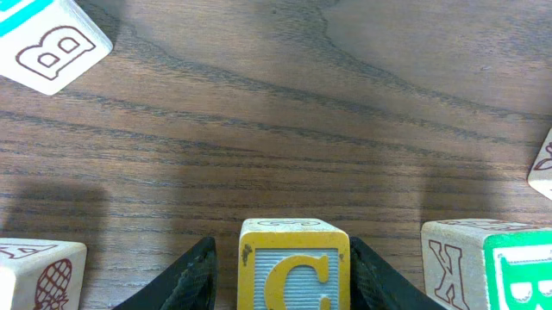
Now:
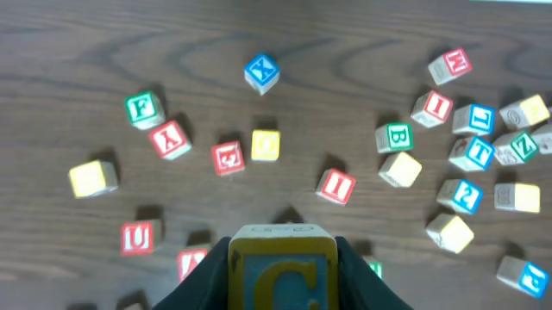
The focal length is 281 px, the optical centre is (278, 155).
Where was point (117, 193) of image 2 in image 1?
out of view
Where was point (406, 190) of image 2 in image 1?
out of view
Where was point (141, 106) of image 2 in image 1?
out of view
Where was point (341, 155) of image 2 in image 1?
out of view
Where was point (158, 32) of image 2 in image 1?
out of view
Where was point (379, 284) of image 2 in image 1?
on the gripper
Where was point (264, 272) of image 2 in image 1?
moved
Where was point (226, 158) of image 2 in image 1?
out of view
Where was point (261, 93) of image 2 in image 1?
[33, 88]
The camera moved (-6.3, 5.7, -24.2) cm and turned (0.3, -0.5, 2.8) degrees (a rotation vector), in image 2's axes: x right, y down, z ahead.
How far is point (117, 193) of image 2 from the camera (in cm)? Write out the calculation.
Match in image 1: out of view, so can't triangulate
Depth by eye ~ 31.6 cm
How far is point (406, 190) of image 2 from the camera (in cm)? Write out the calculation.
Match in image 1: out of view, so can't triangulate
Depth by eye ~ 34.5 cm
